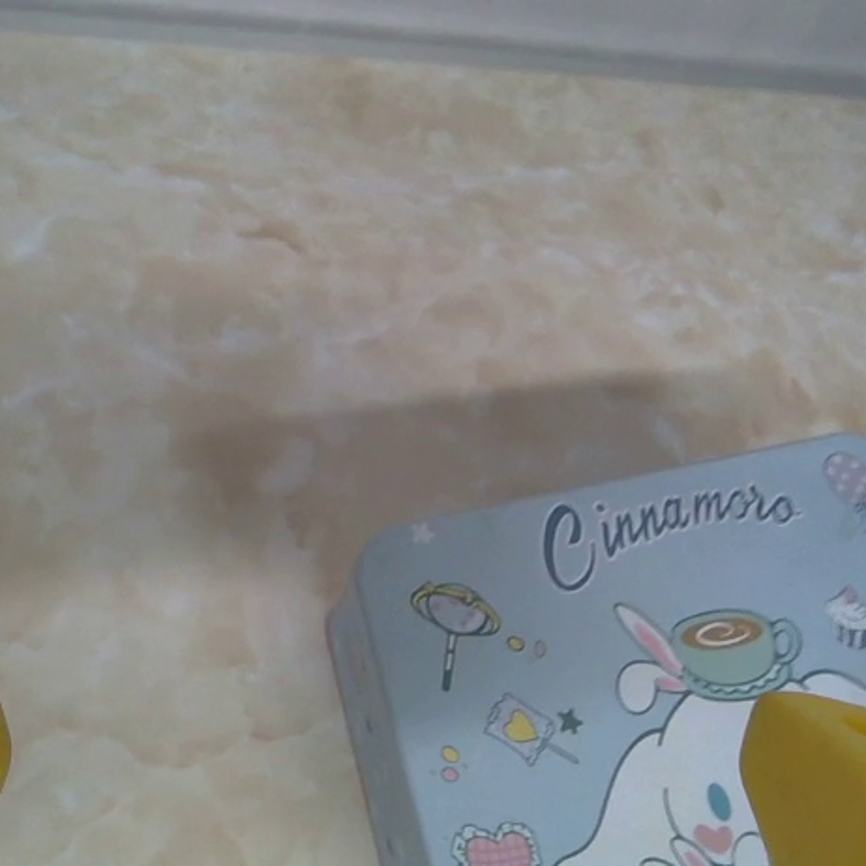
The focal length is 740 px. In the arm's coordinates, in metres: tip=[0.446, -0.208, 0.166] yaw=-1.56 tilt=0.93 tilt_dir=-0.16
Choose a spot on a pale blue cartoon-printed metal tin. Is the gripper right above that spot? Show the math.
Pale blue cartoon-printed metal tin: at (555, 660)
Going straight down, the gripper lands at: (265, 778)
Gap right in the image ≈ 0.061 m
Gap up in the image ≈ 0.024 m
Image right, in the arm's axes = (cos(yaw), sin(yaw)) = (cos(-1.56), sin(-1.56)) = (0.011, -1.000)
Image up, in the arm's axes = (-sin(yaw), cos(yaw)) = (1.000, 0.011)
Move = gap right · image right + gap up · image up = 0.061 · (0.011, -1.000) + 0.024 · (1.000, 0.011) = (0.025, -0.061) m
Target = tip + move = (0.446, -0.208) + (0.025, -0.061) = (0.471, -0.269) m
Distance to move = √(0.025² + (-0.061)²) = 0.066 m
Lined up (within 0.02 m)? 0.066 ≥ 0.02, so no
